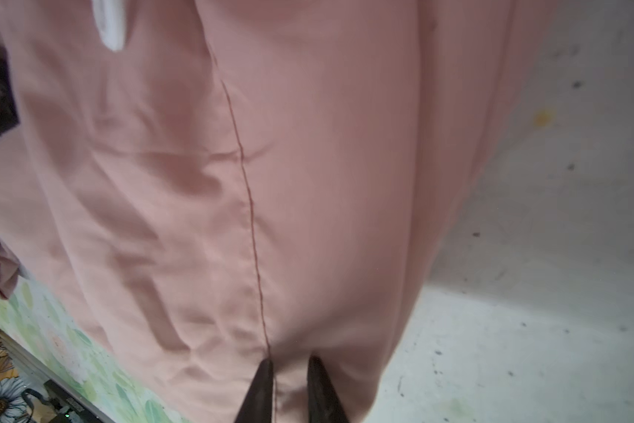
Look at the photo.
1. fingers to the pink cloth located at <245, 165> how far
Report lengths in m. Number only.
0.073
